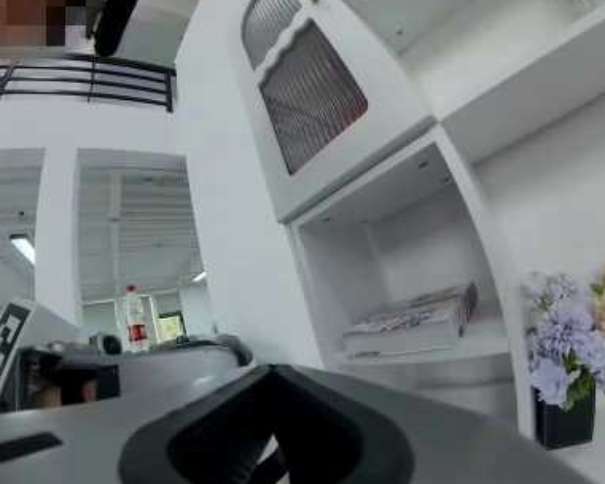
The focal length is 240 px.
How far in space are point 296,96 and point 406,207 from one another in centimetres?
33.2

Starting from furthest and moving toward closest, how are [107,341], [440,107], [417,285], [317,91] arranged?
[417,285], [317,91], [440,107], [107,341]

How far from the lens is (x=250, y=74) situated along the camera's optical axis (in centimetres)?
45.5

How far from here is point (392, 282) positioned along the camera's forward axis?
557 mm

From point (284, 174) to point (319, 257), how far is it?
0.531ft

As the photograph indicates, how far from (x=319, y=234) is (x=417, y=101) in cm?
28.2

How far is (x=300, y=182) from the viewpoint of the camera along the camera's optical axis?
38.5 cm

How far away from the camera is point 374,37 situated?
263mm

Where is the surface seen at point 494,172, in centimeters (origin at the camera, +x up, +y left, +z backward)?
(12.9, -37.1, -39.4)

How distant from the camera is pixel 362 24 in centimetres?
27.1

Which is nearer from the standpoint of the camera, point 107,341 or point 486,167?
point 107,341

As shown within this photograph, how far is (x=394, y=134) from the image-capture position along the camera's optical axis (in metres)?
0.27

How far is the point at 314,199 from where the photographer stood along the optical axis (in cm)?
37.6

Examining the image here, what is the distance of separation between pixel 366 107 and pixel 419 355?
1.070 feet

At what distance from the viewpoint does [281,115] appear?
1.364 feet

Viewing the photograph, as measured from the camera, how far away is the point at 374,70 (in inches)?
10.72

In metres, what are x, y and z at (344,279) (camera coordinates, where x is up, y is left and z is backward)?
(-0.073, -0.083, -0.469)

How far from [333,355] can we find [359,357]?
0.183 ft

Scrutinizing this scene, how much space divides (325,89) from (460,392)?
642mm

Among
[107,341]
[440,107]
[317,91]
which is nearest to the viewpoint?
[107,341]

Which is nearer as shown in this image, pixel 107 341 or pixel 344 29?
pixel 107 341

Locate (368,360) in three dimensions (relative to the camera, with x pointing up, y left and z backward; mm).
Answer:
(-171, -97, -326)

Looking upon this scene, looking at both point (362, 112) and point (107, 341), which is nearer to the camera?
point (107, 341)
